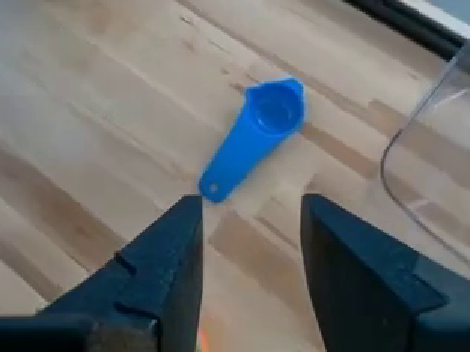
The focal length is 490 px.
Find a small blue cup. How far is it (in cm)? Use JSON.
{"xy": [250, 140], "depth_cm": 44.9}
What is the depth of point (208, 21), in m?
0.506
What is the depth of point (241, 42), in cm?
49.6
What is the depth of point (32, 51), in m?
0.520
